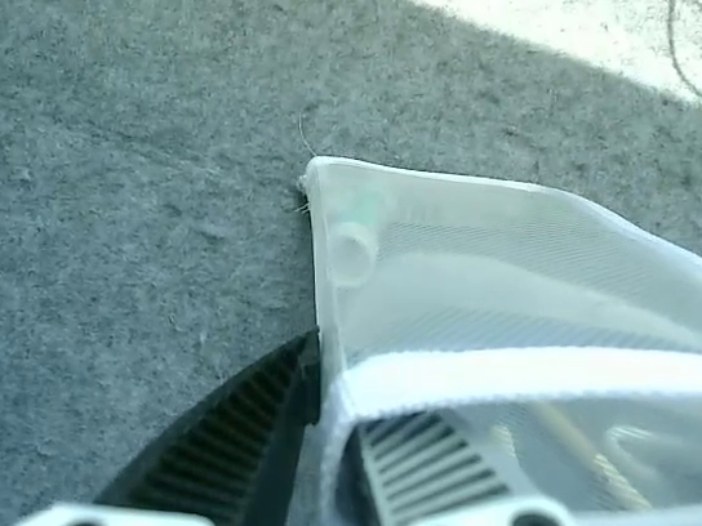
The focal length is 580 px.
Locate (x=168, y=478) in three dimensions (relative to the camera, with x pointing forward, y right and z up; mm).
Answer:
(89, -28, -33)

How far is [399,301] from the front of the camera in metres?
0.255

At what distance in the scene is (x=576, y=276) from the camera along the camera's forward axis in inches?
10.51

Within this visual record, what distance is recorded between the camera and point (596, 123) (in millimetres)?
308

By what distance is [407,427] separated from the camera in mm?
101

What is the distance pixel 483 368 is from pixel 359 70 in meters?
0.229

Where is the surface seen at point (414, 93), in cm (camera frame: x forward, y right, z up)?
(30.3, 3.3, 8.8)

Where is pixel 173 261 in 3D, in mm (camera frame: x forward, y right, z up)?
(285, -87, 1)

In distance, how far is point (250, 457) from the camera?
97 mm

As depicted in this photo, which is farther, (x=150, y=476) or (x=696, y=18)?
(x=696, y=18)

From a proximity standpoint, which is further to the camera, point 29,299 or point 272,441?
point 29,299

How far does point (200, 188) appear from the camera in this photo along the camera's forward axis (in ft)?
0.952

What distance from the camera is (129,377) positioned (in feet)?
0.909

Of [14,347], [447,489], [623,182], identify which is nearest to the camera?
[447,489]

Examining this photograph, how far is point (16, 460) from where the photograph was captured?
0.884 ft

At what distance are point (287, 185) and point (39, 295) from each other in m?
0.131

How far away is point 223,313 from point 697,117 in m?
0.267

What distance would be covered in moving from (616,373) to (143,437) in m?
0.229

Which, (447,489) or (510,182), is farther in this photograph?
(510,182)

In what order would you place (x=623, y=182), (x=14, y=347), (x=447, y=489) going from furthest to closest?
(x=623, y=182) → (x=14, y=347) → (x=447, y=489)

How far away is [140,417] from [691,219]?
0.292 meters

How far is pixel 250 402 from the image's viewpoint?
0.112 metres

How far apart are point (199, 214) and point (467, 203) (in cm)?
13.2
